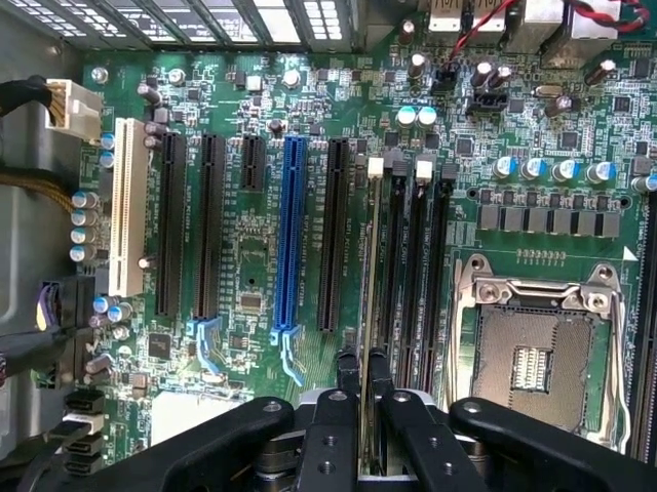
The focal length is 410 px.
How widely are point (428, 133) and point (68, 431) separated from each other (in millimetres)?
229

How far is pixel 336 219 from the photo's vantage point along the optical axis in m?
0.18

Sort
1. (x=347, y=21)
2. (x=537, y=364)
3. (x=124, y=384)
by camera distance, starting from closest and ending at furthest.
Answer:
1. (x=347, y=21)
2. (x=537, y=364)
3. (x=124, y=384)

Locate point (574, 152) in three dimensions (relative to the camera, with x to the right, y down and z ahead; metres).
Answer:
(0.111, -0.044, 0.180)

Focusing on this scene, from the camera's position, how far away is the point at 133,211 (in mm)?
195

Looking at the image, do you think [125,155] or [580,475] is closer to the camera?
[580,475]

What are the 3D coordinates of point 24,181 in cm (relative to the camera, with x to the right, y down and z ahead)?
(-13.6, -3.1, 17.9)

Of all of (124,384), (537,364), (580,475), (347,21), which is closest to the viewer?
(580,475)

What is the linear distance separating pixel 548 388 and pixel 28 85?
0.25 metres

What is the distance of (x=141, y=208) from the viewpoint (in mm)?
200

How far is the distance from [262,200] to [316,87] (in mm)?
60

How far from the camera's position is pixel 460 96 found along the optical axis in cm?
18.5

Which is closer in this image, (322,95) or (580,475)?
(580,475)

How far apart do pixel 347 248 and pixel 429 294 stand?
0.04 meters

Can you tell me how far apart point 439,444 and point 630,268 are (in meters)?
0.15

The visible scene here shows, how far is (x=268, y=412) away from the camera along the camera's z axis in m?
0.10

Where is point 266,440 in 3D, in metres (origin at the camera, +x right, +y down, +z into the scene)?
(-0.015, 0.046, 0.098)

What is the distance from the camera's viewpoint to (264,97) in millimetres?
196

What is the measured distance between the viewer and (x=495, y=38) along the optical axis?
175 mm

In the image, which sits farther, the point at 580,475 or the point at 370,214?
the point at 370,214

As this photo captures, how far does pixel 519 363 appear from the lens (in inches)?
7.28

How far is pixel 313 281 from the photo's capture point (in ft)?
0.65

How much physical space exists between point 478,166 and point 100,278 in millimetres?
196
